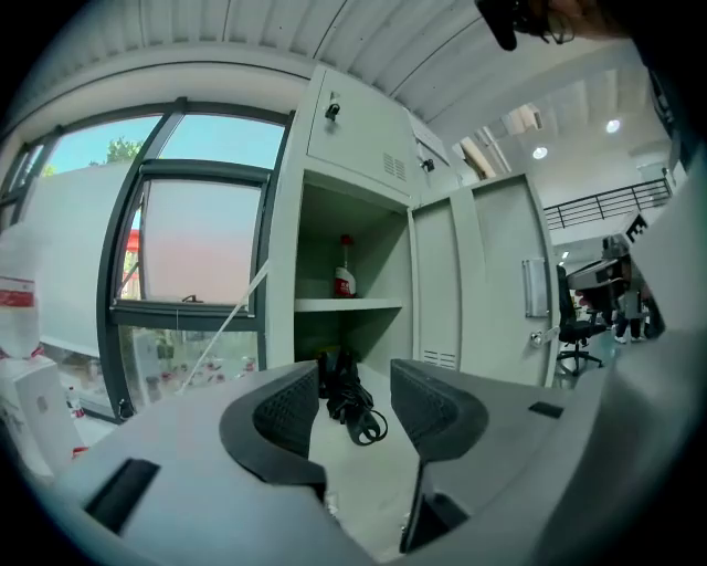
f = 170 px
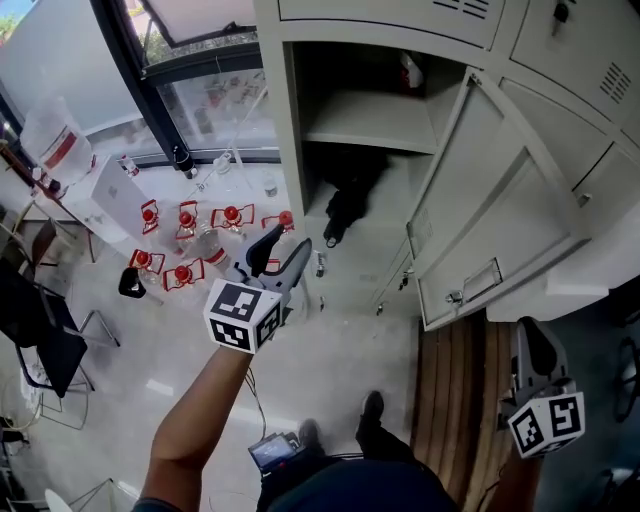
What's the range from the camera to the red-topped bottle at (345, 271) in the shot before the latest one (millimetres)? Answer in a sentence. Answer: It's about 572 millimeters away.
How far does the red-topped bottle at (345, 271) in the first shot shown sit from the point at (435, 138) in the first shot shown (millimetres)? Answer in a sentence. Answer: It's about 708 millimeters.
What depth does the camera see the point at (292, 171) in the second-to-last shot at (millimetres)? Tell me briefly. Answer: Roughly 237 millimeters from the viewpoint.
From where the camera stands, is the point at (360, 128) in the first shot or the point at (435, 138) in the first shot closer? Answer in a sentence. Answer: The nearer one is the point at (360, 128) in the first shot.
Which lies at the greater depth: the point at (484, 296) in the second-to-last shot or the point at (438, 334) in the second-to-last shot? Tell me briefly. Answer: Probably the point at (438, 334) in the second-to-last shot.
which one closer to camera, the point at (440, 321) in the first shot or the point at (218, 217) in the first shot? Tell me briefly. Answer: The point at (440, 321) in the first shot, it seems.
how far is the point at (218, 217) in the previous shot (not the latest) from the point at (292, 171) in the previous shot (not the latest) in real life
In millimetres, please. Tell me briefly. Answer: Roughly 1033 millimeters in a straight line.
